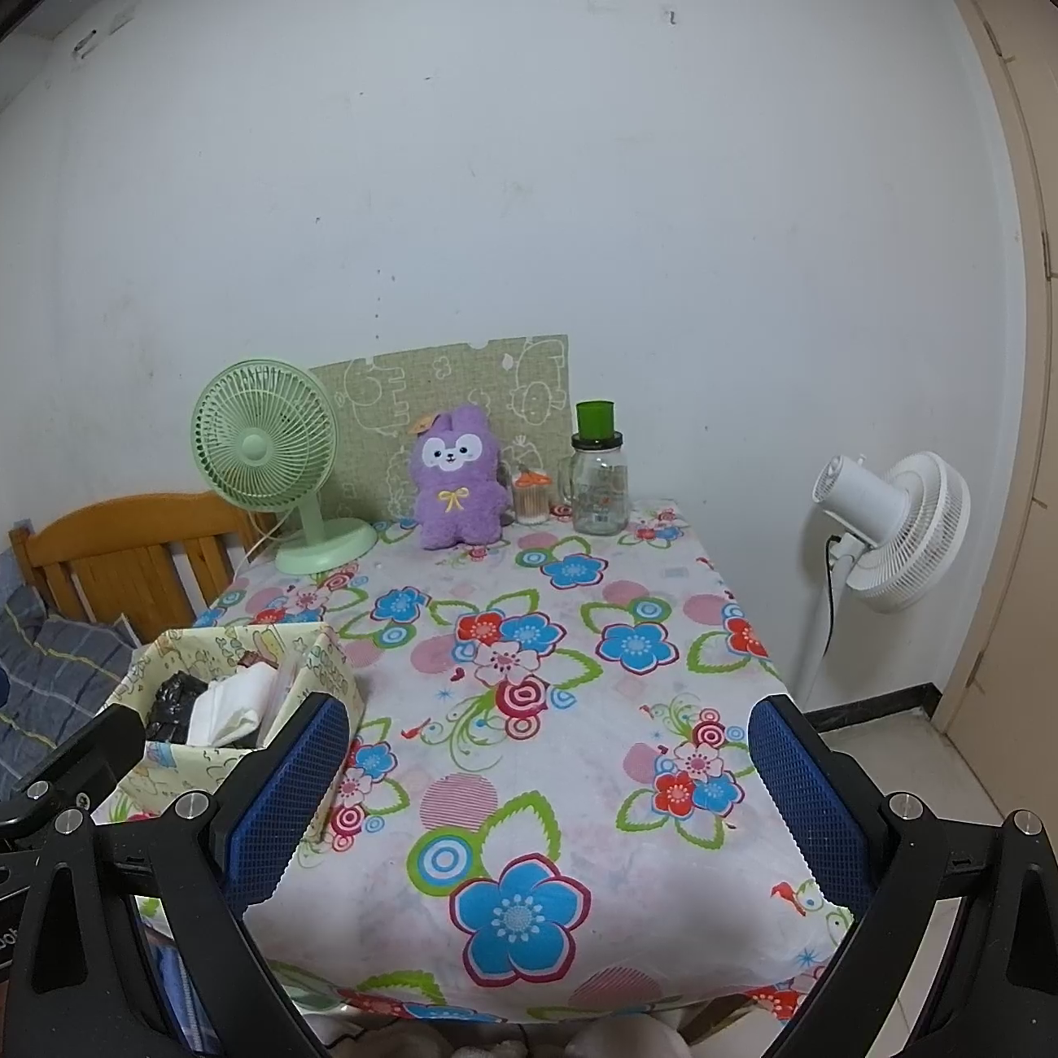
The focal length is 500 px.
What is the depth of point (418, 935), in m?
0.234
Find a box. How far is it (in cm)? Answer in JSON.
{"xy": [168, 769], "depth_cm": 25.2}
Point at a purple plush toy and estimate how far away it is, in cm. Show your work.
Position in the image: (462, 501)
Endpoints: (414, 480), (495, 472)
Size in the image = √((495 - 414)² + (480 - 472)²) = 81 px
Actual size ≈ 12.1 cm
Depth = focal length × actual size / size in the image = 500 × 12.1 / 81 = 74.7 cm
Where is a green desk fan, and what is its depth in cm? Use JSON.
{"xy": [264, 427], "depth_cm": 55.5}
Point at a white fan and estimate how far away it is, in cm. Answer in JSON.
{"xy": [906, 519], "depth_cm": 65.5}
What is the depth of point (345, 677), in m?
0.388
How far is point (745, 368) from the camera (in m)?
0.755
